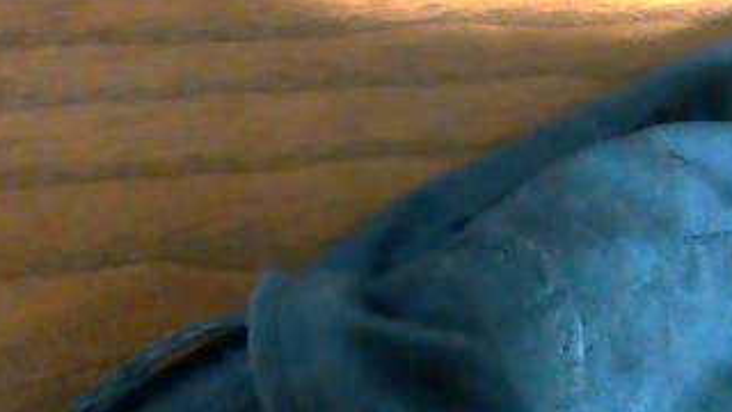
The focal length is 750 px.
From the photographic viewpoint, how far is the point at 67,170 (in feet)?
0.445

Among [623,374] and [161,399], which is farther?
[623,374]

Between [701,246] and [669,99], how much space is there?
0.036 meters

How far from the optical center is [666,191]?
0.156 m

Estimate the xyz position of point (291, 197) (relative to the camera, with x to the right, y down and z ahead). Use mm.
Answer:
(-14, -1, 145)

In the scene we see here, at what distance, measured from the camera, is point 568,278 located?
0.489ft

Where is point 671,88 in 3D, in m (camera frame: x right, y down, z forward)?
(0.072, -0.028, 0.169)

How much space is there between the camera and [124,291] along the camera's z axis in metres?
0.137

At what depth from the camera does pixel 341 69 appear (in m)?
0.149

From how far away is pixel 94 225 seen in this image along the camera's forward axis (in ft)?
0.447

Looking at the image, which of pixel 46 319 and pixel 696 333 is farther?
pixel 696 333

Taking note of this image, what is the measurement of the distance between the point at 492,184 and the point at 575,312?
0.104ft

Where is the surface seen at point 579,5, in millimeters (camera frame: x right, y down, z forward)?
(48, -45, 164)

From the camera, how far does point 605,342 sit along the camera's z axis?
153 millimetres

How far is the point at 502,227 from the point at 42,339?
8.5 centimetres

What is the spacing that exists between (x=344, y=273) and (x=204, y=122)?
0.038 meters

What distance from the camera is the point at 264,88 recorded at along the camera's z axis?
145 mm

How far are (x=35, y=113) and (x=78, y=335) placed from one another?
3.9cm

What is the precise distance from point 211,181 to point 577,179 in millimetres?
74

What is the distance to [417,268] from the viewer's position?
139 mm
